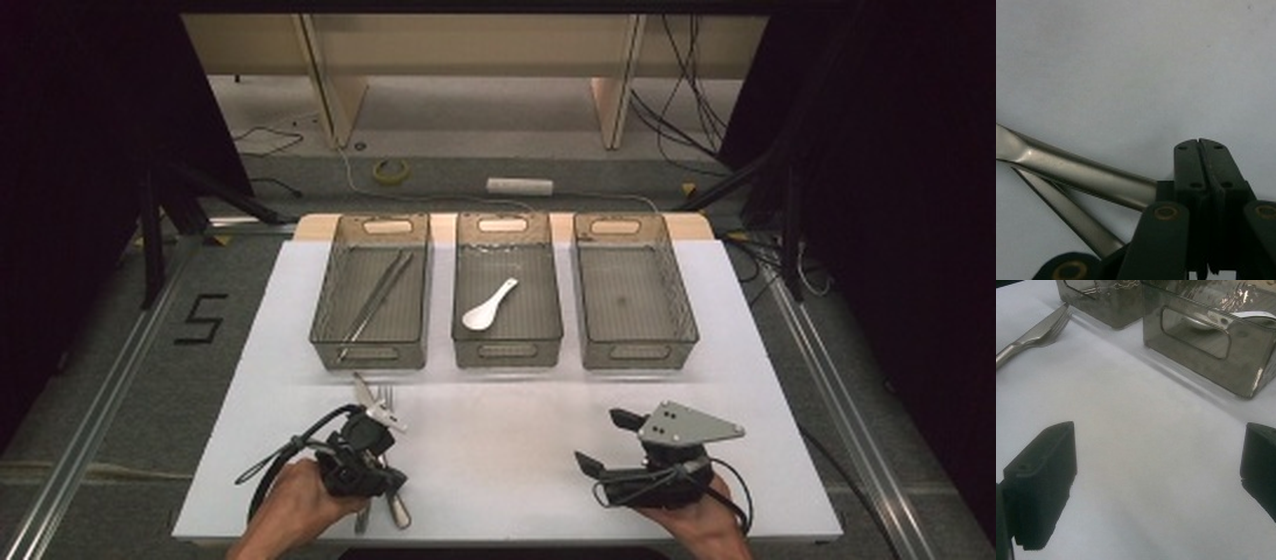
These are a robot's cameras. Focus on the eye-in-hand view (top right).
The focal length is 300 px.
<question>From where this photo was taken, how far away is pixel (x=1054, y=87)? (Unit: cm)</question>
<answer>12.0</answer>
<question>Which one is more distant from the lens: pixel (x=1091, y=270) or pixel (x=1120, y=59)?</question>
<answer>pixel (x=1120, y=59)</answer>
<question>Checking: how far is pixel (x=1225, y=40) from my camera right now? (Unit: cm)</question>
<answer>12.4</answer>
